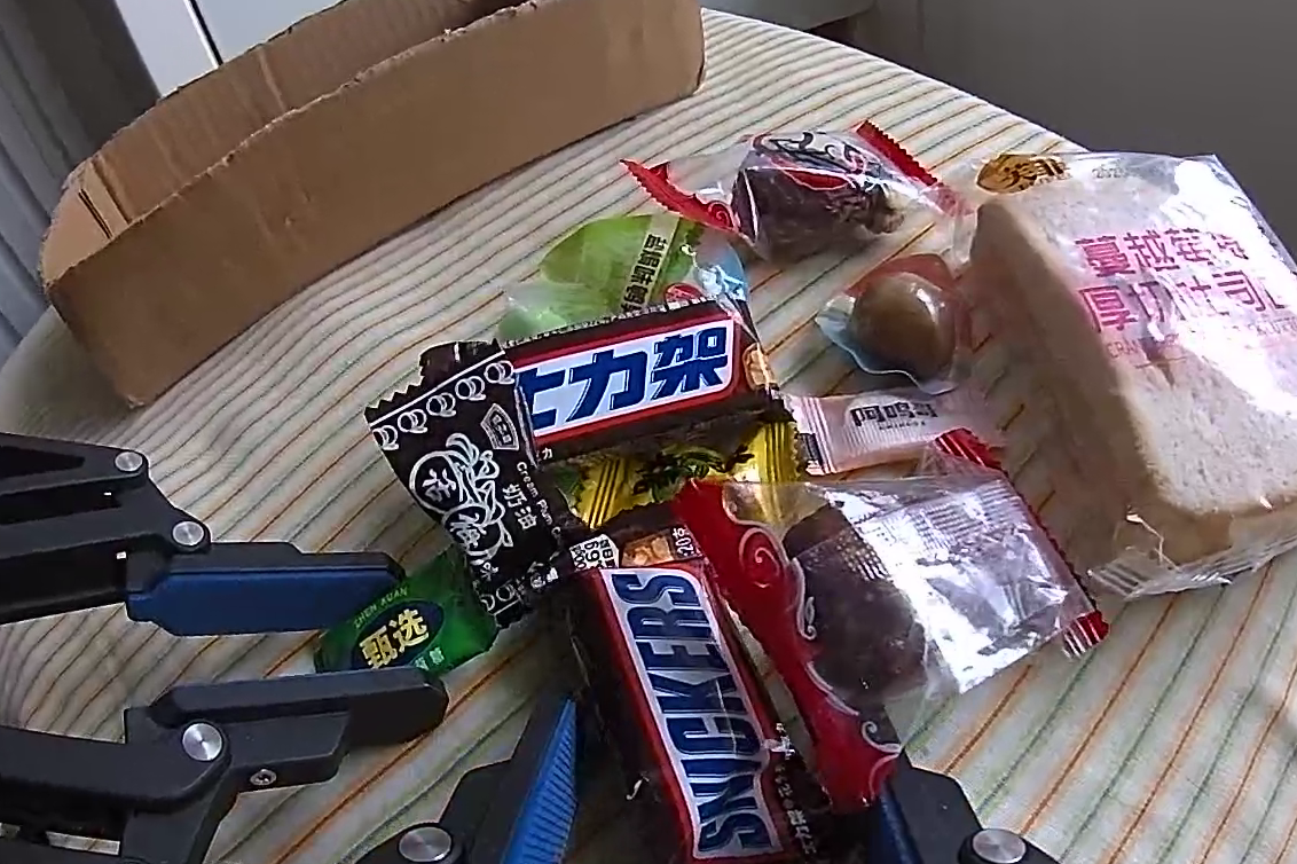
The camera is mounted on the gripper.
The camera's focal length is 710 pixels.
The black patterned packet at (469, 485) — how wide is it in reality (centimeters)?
2.4

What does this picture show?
It shows robot gripper fingers near an assortment of packaged snacks on a striped tablecloth, with a cardboard box behind them.

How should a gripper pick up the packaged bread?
Gently, without squashing it

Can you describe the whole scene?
A pile of wrapped snacks lies on a table covered with a striped cloth, with an open cardboard box behind it. The snacks include chocolate bars, small colourful packets and a packaged slice of thick bread. Black and blue gripper fingers reach in from the bottom and left edges.

